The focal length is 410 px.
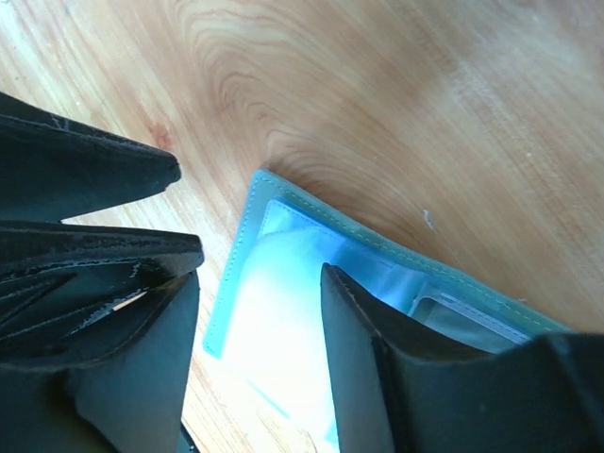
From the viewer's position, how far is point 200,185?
18.7 cm

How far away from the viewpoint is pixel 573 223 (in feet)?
0.41

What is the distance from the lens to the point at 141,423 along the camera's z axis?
0.07 m

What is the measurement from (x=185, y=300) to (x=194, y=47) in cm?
11.0

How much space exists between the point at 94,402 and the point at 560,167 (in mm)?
129

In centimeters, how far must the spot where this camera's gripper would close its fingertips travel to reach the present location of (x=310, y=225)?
3.2

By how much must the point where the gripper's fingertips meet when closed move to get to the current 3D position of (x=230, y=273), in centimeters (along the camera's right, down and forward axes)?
(-1.2, 0.5, 4.3)

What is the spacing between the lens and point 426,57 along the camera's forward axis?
12.9cm

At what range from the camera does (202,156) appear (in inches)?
7.13

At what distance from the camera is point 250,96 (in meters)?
0.16

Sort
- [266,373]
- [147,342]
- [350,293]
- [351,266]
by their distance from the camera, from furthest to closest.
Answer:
[266,373]
[351,266]
[350,293]
[147,342]

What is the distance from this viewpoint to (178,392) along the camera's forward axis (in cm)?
10.7

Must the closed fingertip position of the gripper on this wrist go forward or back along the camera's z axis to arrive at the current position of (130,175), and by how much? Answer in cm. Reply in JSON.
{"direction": "back", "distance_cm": 3.8}

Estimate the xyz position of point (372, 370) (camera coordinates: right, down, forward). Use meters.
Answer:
(0.012, 0.026, 0.075)

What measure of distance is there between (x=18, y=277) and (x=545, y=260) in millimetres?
141

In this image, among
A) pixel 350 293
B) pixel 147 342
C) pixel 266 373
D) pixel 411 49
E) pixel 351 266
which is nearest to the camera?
pixel 147 342

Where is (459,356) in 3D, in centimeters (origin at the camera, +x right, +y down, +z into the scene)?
(2.5, 2.1, 6.8)

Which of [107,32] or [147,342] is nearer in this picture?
[147,342]

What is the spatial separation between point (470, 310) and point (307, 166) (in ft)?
0.25

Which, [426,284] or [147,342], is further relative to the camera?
[426,284]

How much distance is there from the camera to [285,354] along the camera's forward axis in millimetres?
188

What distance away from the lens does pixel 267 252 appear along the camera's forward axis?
0.17m

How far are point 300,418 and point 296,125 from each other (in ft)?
0.45

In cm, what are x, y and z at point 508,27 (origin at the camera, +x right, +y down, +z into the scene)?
(5.7, -5.5, 11.7)

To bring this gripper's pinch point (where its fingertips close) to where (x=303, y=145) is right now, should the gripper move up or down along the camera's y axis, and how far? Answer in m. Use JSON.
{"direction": "up", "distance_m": 0.048}

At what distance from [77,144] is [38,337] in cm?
5.1

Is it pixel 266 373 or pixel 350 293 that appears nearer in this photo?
pixel 350 293
